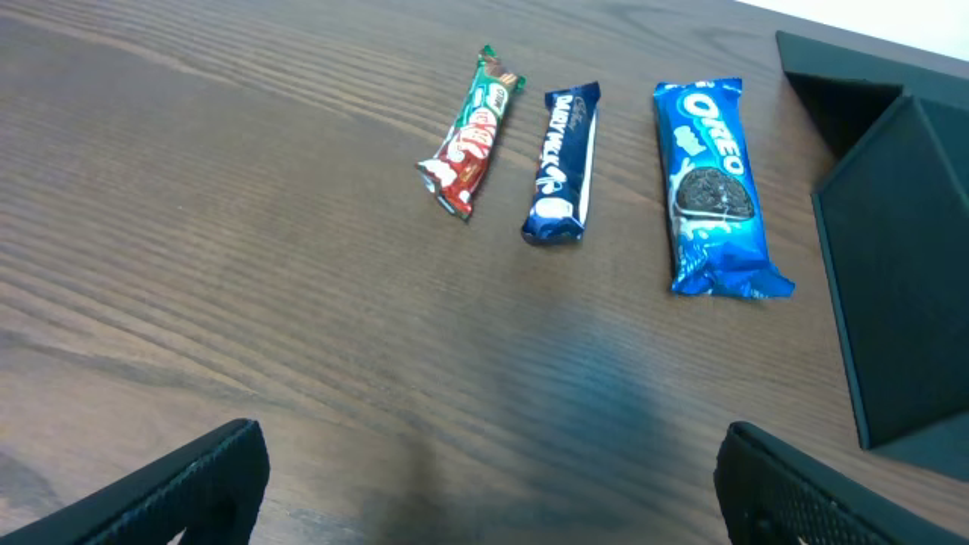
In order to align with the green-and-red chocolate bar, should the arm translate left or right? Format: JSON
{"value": "left"}

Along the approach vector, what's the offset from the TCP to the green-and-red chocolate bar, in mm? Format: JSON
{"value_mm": 191}

